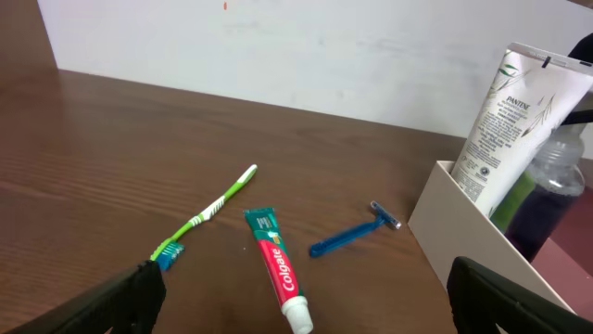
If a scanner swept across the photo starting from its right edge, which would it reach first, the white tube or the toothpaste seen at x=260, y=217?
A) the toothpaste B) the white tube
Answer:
B
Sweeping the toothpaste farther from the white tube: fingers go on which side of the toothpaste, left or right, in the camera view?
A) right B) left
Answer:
A
